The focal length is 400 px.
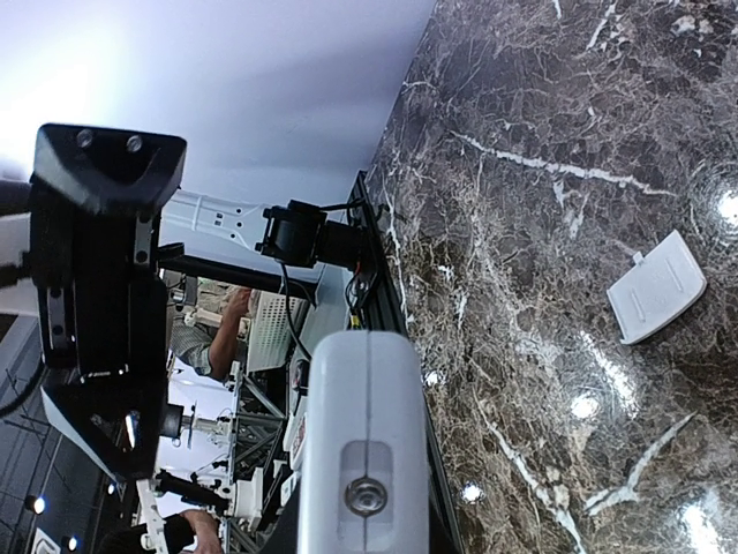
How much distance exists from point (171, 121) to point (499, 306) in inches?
25.33

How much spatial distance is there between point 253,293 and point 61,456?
14.882 ft

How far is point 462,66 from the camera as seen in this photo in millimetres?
388

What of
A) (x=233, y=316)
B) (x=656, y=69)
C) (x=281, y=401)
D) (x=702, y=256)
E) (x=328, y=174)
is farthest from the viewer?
(x=281, y=401)

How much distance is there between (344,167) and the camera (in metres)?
0.72

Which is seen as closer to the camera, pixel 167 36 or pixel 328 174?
pixel 167 36

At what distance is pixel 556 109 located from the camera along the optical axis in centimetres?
23.2

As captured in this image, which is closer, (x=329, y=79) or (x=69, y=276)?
(x=69, y=276)

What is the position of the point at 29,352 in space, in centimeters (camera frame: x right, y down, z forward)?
(-365.9, 83.0, 329.4)

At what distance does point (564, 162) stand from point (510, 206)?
0.06m

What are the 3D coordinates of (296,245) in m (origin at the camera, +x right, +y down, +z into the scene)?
(-0.081, -0.043, 0.519)

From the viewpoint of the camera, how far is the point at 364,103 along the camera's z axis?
642mm

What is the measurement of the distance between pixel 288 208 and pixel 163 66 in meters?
0.37

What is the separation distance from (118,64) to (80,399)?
0.66 m

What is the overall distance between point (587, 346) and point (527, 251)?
84 mm

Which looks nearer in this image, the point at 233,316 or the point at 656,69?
the point at 656,69

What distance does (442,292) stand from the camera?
0.34 metres

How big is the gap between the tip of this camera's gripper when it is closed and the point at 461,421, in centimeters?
19.9

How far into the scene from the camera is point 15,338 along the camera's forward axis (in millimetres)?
2977

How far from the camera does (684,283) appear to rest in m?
0.13

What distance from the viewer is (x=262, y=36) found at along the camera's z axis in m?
0.56

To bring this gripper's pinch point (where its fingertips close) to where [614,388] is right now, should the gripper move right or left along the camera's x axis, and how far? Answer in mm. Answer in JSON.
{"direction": "right", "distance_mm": 122}

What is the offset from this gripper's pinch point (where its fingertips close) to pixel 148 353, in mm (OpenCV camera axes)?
(-105, -14, 83)

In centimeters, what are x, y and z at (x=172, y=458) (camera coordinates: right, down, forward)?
(-167.3, 162.8, 304.3)

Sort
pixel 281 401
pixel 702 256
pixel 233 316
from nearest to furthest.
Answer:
pixel 702 256 < pixel 233 316 < pixel 281 401

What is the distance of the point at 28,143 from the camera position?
58.5cm

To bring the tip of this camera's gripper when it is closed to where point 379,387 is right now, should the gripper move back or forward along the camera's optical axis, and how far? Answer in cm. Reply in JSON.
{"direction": "back", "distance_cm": 4.1}
